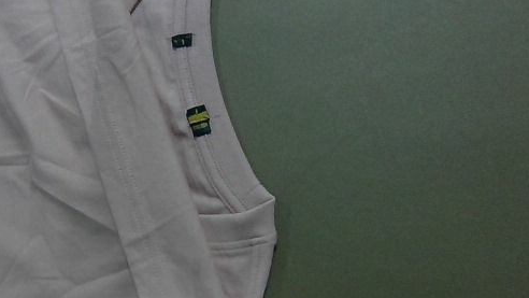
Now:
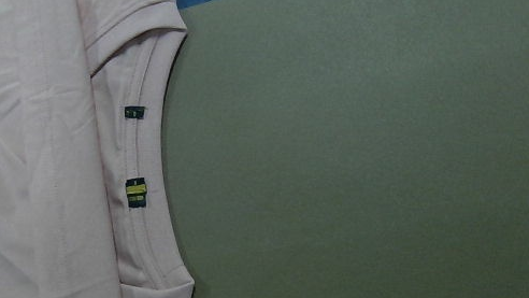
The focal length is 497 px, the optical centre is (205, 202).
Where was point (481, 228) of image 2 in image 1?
[503, 141]
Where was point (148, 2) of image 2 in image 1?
out of view
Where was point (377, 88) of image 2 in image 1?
out of view
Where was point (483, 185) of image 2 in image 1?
[509, 98]
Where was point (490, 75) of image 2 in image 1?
out of view
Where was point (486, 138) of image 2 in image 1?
[517, 49]
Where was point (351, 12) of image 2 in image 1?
out of view
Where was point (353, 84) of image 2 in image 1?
out of view
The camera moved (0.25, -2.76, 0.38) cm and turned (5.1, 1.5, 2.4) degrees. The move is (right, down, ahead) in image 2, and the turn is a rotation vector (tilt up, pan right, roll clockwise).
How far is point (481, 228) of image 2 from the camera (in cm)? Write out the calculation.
Match in image 1: (503, 141)
Lens distortion: small
Corrected for the turn = (503, 141) rotated by (-5.1, -1.5, -2.4) degrees = (482, 174)
Parallax in y = 174 - 228 = -54 px
Pixels from centre = 174 - 202 = -28 px
Depth = (focal length * move down - pixels from centre * move ahead) / parallax = (497 * (-2.76) - (-28) * 0.38) / (-54) = (-1371.72 - (-10.64)) / (-54) = -1361.08 / (-54) = 25.2 cm
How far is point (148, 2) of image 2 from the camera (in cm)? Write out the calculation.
Match in image 1: out of view, so can't triangulate
Depth by eye ~ 30.9 cm
